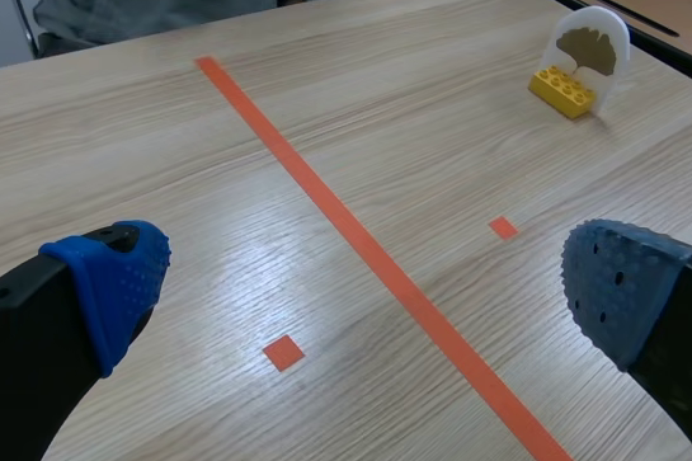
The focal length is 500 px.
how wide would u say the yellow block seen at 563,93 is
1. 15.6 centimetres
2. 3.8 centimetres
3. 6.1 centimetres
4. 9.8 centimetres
2.
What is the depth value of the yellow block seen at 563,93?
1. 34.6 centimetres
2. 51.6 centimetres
2.
